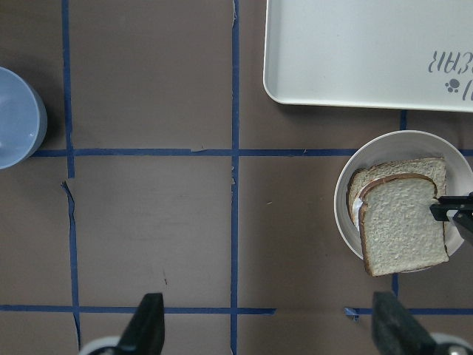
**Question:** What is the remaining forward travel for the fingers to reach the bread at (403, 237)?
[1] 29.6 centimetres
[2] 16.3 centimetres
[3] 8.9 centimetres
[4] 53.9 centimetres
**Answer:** [1]

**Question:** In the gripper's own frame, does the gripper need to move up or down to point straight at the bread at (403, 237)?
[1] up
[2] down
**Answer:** [2]

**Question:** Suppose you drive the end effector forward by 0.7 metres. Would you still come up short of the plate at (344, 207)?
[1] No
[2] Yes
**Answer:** [1]

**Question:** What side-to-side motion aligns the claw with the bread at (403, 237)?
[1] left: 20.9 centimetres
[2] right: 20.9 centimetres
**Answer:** [2]

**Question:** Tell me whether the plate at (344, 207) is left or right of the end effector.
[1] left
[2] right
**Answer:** [2]

